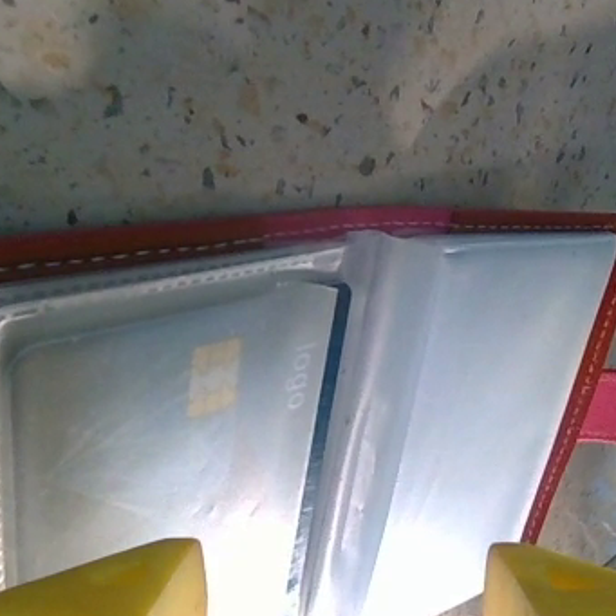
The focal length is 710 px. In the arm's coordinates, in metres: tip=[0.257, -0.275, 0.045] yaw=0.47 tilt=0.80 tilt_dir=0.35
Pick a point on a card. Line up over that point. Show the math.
Card: pixel (163, 430)
Going straight down, the gripper lands at: (223, 478)
Error right in the image ≈ -0.008 m
Error up in the image ≈ 0.014 m
Image right, in the arm's axes = (cos(yaw), sin(yaw)) = (cos(0.47), sin(0.47)) = (0.892, 0.453)
Image up, in the arm's axes = (-sin(yaw), cos(yaw)) = (-0.453, 0.892)
Move = error right × image right + error up × image up = -0.008 × (0.892, 0.453) + 0.014 × (-0.453, 0.892) = (-0.013, 0.009) m
Goal = tip + move = (0.257, -0.275) + (-0.013, 0.009) = (0.244, -0.266) m
Length of the move = √((-0.013)² + 0.009²) = 0.016 m
Lined up to begin with (within 0.02 m)? 0.016 < 0.02, so yes
